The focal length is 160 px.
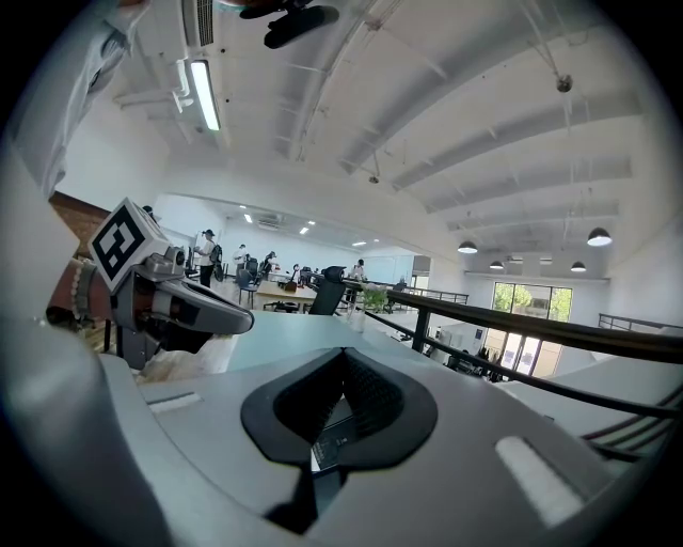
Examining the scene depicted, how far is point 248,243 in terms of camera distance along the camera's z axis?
5.372m

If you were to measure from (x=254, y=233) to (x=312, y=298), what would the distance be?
4.921m

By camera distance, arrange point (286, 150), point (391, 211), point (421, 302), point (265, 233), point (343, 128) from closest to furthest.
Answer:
point (421, 302), point (343, 128), point (286, 150), point (391, 211), point (265, 233)

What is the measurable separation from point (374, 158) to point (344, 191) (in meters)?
1.187

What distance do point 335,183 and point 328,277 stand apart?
126.61 inches

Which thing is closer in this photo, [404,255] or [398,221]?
[398,221]

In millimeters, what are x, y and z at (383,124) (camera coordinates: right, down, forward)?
(717, -2593, 2277)

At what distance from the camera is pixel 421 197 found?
4.473 meters

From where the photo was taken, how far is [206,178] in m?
2.632

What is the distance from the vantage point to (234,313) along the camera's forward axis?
5.61 inches

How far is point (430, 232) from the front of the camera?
17.457 feet

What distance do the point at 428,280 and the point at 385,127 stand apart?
5.097 m

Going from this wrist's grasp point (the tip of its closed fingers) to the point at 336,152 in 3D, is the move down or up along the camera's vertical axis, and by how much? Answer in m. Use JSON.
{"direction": "up", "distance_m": 2.648}

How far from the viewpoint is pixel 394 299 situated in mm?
1041

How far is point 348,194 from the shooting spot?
159.86 inches

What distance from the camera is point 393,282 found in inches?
222.91

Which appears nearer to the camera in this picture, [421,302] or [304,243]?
[421,302]

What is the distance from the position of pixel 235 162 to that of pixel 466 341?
10.243 m

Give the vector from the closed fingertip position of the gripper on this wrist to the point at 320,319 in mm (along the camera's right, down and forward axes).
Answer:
(-151, 300, 948)

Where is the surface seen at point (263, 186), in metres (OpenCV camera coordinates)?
(-1.847, -1.868, 3.212)

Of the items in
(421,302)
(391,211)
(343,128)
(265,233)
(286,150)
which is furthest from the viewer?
(265,233)

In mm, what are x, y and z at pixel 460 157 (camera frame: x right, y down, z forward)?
(2431, -2306, 2507)

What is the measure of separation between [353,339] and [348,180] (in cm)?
425.7

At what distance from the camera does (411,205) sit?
4894 millimetres

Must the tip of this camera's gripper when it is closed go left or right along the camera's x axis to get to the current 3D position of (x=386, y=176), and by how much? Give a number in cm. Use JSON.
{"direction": "right", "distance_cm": 117.3}

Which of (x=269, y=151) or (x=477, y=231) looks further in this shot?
(x=477, y=231)

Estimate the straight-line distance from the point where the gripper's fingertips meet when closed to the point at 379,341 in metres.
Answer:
0.820
